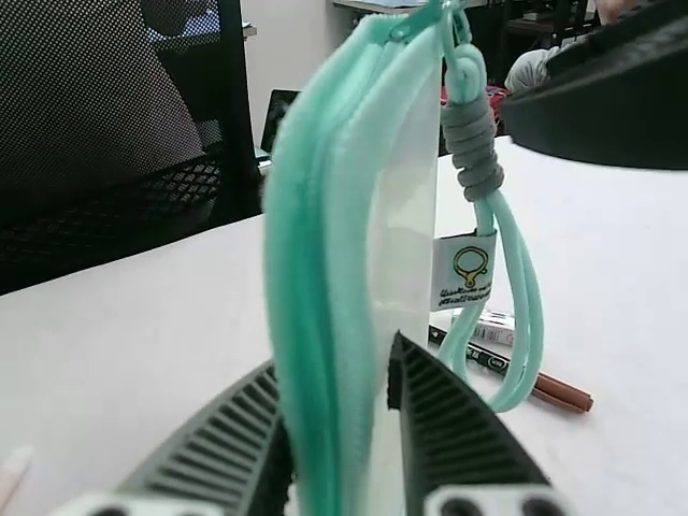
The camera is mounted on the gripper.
* **camera range to pixel (545,316):** 13.6 inches
* **which nearer pixel (167,383) or pixel (348,412):** Pixel (348,412)
* **pixel (235,407) camera range:** 4.0 inches
